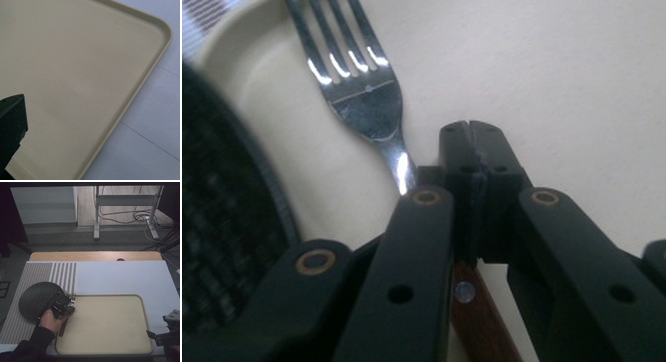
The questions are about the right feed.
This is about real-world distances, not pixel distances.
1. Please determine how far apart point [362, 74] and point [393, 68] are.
about 0.011 meters
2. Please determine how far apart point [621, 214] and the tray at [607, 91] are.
about 0.046 meters
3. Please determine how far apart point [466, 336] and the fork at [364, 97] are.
about 0.083 meters
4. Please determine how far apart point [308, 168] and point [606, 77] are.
about 0.112 meters
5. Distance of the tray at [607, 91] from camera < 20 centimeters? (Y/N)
Y
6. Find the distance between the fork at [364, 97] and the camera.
about 0.113 meters
